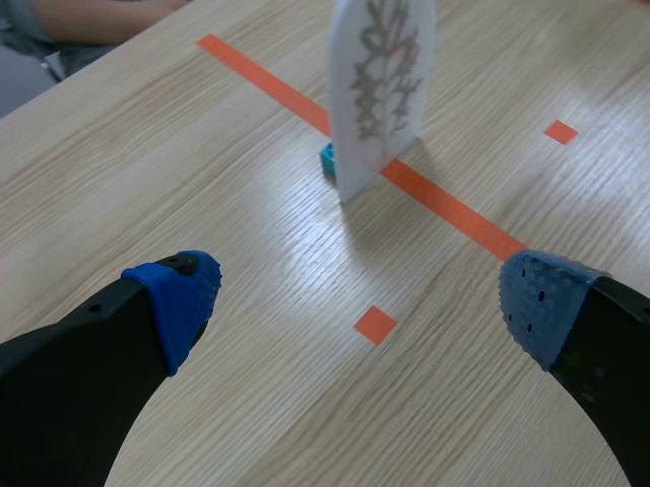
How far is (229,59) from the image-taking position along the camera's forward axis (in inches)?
14.62

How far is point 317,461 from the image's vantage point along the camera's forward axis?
22.3 centimetres

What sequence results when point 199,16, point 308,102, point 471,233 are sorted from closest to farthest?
point 471,233, point 308,102, point 199,16

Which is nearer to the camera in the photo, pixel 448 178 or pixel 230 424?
pixel 230 424

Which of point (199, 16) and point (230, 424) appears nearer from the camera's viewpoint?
point (230, 424)

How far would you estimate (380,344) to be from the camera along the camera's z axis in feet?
0.812

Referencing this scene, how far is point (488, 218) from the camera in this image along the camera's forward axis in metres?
0.278

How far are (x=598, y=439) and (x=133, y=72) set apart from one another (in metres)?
0.458

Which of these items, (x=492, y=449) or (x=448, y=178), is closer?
(x=492, y=449)

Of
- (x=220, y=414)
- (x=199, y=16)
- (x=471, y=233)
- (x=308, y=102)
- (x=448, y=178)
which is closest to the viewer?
(x=220, y=414)

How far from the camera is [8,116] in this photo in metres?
0.365

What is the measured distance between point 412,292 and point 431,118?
0.150 m

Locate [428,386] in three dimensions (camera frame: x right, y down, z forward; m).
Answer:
(0.059, 0.079, 0.235)

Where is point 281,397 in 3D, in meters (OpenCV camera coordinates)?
(-0.028, 0.088, 0.239)

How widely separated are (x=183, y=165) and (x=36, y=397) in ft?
0.930

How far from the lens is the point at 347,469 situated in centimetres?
22.0

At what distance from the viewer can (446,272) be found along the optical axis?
264 millimetres

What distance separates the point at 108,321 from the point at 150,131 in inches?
12.17

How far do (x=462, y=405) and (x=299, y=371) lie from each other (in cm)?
9.8

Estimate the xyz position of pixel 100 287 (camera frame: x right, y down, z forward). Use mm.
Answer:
(-162, 26, 280)

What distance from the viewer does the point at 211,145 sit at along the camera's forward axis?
12.90 inches

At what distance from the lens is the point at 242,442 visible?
0.230 meters

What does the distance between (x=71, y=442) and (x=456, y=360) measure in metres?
0.211
